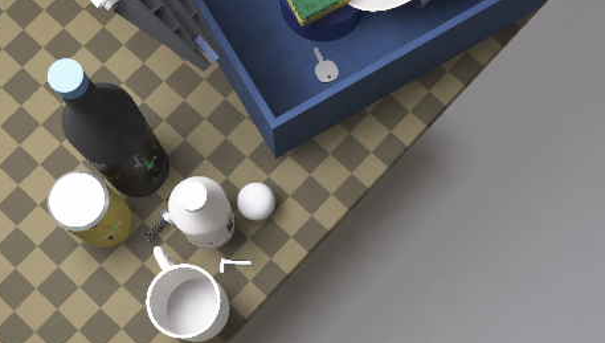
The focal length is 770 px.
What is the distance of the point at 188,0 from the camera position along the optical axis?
2.298 ft

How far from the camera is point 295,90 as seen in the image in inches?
38.19

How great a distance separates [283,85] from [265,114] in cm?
14.2

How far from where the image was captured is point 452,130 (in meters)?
1.705

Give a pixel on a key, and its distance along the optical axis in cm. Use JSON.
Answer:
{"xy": [325, 69], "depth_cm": 97.3}

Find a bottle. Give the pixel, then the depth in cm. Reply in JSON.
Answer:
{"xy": [201, 212], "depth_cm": 79.9}

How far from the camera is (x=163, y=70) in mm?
979

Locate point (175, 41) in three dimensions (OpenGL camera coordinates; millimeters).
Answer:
(-111, 112, -679)

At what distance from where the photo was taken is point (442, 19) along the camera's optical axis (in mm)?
995

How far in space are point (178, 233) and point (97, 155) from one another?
0.652 feet

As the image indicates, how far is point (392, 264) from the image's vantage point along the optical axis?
5.348 feet

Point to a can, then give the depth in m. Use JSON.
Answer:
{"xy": [89, 209], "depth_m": 0.809}

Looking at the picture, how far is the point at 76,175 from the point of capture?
819 mm

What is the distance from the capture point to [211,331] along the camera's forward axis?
2.745ft

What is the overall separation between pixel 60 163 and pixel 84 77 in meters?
0.318

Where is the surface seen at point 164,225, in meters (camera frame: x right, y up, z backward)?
(-0.164, -0.065, -0.917)
